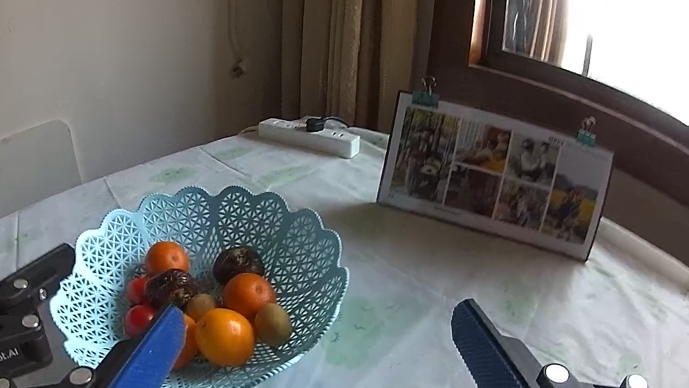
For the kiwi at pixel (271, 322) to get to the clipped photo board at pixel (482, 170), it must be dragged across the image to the right.
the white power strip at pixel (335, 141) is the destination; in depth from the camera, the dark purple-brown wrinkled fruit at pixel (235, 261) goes farther
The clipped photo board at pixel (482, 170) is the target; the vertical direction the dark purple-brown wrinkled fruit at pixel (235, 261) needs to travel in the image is up.
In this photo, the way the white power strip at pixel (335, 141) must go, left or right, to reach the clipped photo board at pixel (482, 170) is right.
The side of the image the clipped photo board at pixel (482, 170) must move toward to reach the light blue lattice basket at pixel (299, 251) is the left.
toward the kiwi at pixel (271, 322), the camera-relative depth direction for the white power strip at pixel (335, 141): closer
